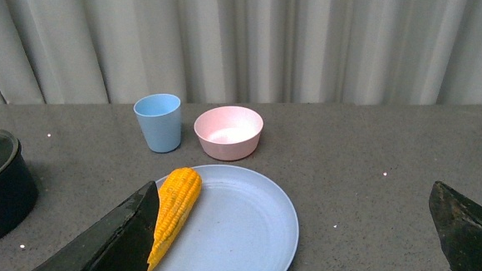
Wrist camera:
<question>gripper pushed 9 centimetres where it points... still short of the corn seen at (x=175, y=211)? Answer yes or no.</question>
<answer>yes</answer>
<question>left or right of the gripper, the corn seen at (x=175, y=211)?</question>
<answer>left</answer>
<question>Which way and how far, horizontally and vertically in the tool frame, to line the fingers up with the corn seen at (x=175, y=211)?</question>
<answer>left by 11.3 centimetres, then down by 23.5 centimetres</answer>
